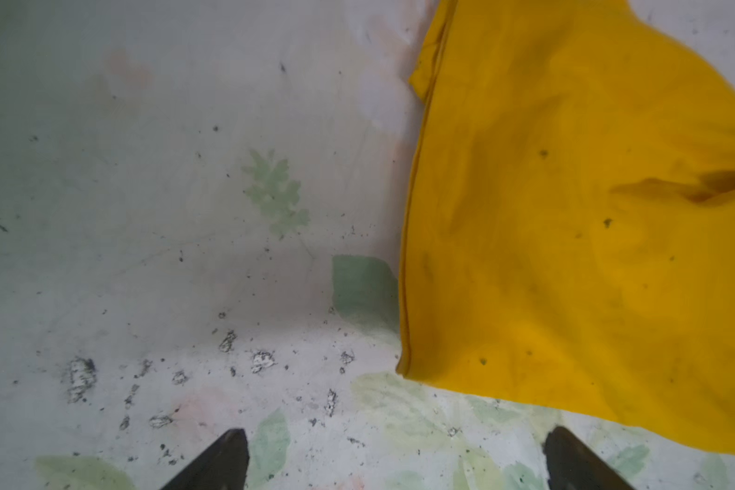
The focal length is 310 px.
Operator: Which way is the yellow cloth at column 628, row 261 from the gripper, left or right? Answer in JSON.
Robot: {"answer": "right"}
Operator: The yellow cloth: how far in front of the fingers, along the direction the hand points, in inches? Answer in JSON.
Robot: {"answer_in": 2.8}
Operator: Up-down offset from the TCP line to the yellow cloth, per the wrist camera, in inches? Answer in JSON. Use signs: + is up.
Robot: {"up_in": 1.0}
